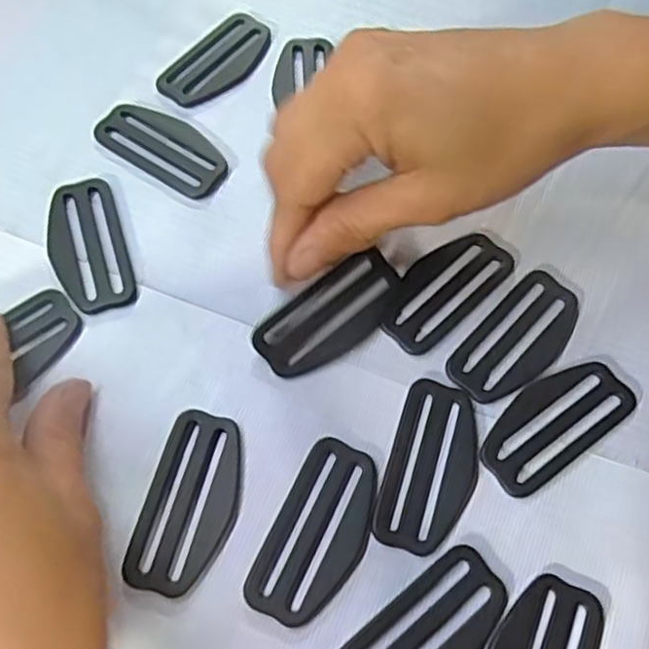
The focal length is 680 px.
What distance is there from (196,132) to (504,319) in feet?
0.498

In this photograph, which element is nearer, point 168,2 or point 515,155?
point 515,155

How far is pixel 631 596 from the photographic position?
218 mm

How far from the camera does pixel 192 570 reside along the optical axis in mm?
217

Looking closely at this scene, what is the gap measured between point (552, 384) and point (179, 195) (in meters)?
0.164

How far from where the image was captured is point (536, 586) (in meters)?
0.218

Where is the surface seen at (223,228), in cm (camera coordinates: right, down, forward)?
(-4.1, -3.9, 27.1)

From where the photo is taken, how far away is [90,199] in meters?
0.274

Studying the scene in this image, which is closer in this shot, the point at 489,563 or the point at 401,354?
the point at 489,563

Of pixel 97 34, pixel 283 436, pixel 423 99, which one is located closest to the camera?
pixel 423 99

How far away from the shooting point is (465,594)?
0.217 metres

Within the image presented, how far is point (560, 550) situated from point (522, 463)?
30 millimetres

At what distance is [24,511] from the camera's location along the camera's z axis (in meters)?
0.170

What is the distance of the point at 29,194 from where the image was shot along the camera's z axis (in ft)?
0.904

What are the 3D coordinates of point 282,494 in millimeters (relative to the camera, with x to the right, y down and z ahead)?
(-14, 57, 228)

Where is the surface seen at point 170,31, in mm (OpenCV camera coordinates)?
(-72, -138, 317)

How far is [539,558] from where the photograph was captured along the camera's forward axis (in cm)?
22.3

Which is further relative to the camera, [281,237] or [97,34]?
[97,34]

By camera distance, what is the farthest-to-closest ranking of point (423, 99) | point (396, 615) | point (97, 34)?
point (97, 34), point (396, 615), point (423, 99)

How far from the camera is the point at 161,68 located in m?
0.305

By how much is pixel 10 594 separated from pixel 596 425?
0.191 meters

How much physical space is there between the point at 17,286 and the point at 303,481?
0.133 metres

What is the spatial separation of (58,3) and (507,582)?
1.051 feet
